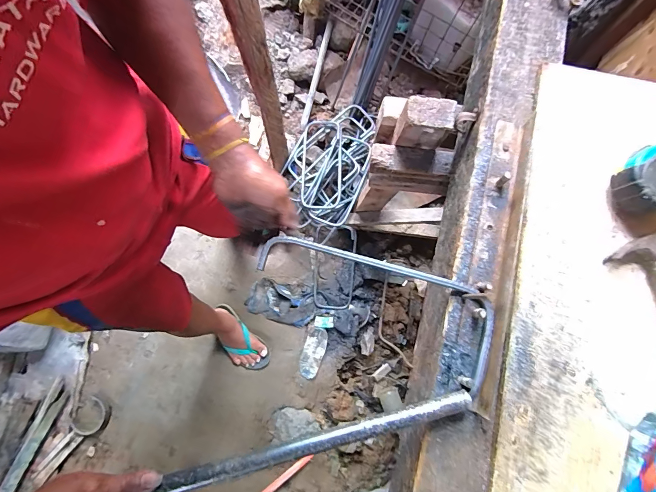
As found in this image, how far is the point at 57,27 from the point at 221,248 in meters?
1.087

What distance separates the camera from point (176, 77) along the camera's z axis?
0.349m

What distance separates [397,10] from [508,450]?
129.1 cm

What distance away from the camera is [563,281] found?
42.2 centimetres

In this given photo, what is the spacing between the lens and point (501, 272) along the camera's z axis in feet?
1.372

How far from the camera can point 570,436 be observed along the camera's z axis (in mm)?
393

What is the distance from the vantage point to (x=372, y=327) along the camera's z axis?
1274mm

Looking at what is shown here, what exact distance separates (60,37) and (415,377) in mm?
514

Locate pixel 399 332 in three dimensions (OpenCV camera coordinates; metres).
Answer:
(0.272, 0.328, 1.279)

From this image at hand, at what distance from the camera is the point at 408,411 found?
0.382 metres

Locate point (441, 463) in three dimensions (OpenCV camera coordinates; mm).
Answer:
(133, 254, 396)

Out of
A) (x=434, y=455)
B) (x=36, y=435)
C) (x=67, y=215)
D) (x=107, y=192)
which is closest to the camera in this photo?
(x=67, y=215)

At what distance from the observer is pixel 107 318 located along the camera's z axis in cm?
55.2

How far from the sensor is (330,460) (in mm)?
1136

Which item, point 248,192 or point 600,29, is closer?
point 248,192

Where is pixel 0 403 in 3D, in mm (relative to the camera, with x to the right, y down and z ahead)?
(-1079, 519, 1115)

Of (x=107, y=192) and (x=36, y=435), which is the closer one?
(x=107, y=192)

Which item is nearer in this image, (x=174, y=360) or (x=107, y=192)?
(x=107, y=192)

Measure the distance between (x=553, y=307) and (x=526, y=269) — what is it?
2.14 inches

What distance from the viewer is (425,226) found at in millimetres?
1224

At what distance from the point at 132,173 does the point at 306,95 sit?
1.107 metres

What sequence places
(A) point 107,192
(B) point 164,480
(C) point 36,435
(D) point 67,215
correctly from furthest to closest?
(C) point 36,435 → (B) point 164,480 → (A) point 107,192 → (D) point 67,215

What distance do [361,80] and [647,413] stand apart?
49.27 inches
